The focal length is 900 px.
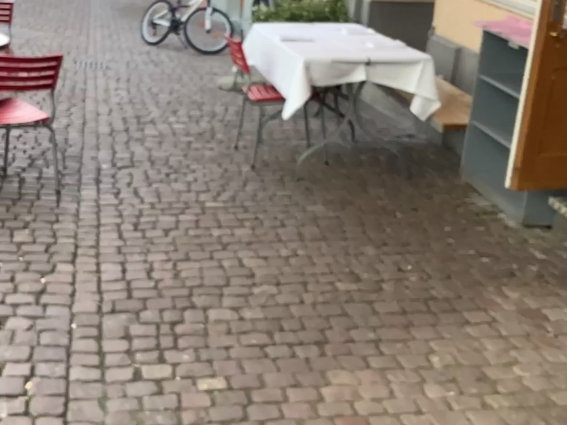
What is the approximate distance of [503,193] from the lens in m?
4.94

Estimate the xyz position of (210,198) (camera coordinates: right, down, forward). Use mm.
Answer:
(-382, -74, 4678)

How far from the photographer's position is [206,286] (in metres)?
3.52

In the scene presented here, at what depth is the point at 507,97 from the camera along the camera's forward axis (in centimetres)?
470

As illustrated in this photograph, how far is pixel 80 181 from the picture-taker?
483 centimetres

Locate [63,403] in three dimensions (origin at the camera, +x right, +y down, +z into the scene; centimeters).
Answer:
(-63, 55, 257)

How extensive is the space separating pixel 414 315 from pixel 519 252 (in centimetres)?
97

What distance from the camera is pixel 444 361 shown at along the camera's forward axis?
9.85ft

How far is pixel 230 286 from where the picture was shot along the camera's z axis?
139 inches

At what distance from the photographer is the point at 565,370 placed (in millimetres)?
3001

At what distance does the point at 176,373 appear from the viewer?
2791 millimetres

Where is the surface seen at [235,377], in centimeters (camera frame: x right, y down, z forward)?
(-15, 51, 279)

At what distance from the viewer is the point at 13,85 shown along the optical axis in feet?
14.3
